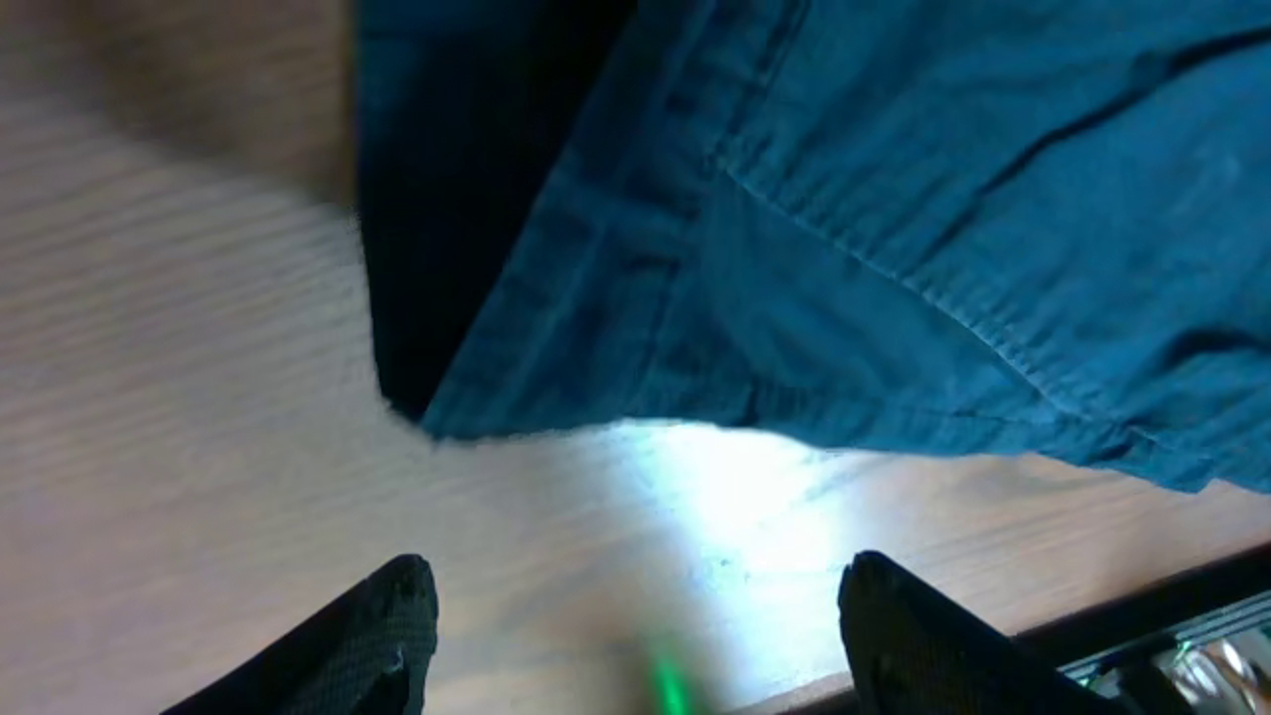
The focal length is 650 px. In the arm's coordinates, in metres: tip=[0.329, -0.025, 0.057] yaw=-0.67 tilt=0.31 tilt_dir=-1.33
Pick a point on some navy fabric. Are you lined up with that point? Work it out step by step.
Navy fabric: pixel (888, 235)
Where the gripper would land: (565, 338)
Error right in the image ≈ 0.075 m
Error up in the image ≈ 0.020 m
Image right, in the arm's axes = (cos(yaw), sin(yaw)) = (cos(-0.67), sin(-0.67)) = (0.784, -0.621)
Image up, in the arm's axes = (-sin(yaw), cos(yaw)) = (0.621, 0.784)
Move = error right · image right + error up · image up = 0.075 · (0.784, -0.621) + 0.020 · (0.621, 0.784) = (0.071, -0.031) m
Goal = tip + move = (0.329, -0.025) + (0.071, -0.031) = (0.400, -0.056) m
Distance to move = √(0.071² + (-0.031)²) = 0.077 m
Lined up (within 0.02 m)? 0.077 ≥ 0.02, so no
